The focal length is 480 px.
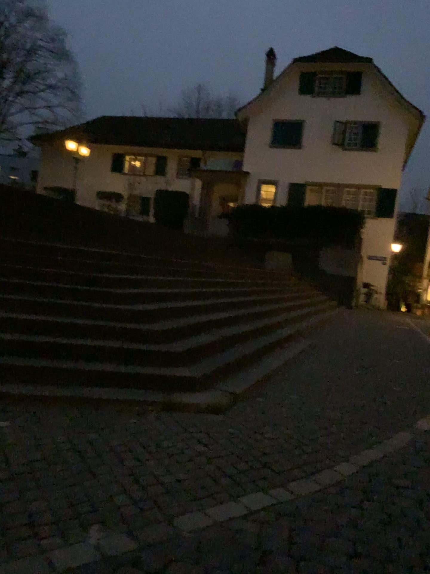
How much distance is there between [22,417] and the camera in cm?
350

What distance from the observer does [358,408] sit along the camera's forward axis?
464 cm

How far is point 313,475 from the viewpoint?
3.16 meters

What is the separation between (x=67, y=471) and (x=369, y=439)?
94.4 inches

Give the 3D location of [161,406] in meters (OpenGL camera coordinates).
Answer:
(-0.44, -1.05, -4.00)

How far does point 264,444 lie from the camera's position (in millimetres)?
3553

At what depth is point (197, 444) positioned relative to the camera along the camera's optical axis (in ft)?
11.1

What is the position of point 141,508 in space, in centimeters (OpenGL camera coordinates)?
(-38, -120, -251)

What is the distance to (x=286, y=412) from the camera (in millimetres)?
4293

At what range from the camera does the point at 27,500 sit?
2455mm

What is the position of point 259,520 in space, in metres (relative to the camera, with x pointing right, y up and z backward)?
(0.24, -1.27, -2.53)

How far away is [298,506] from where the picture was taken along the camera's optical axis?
2723 mm

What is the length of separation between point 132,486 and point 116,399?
4.40 ft

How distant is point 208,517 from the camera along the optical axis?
8.20 feet

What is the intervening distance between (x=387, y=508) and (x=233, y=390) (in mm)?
1964
